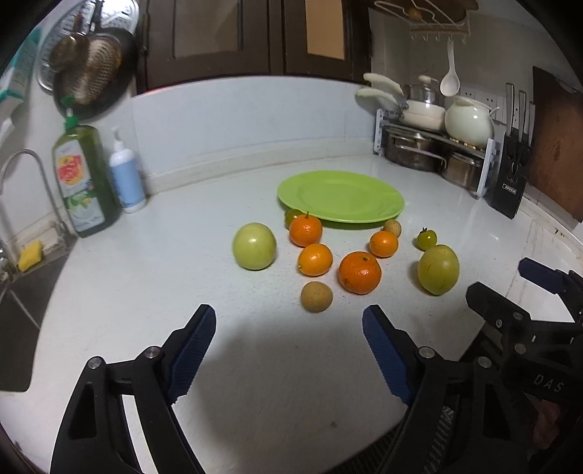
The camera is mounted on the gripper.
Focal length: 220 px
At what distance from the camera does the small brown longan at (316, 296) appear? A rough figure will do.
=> 0.18 m
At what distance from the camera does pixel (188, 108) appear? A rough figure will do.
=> 0.40 m
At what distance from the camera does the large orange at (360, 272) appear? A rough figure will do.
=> 0.19 m
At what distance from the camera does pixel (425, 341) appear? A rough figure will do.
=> 0.16 m
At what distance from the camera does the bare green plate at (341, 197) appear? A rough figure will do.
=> 0.38 m
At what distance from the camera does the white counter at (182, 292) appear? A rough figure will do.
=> 0.21 m
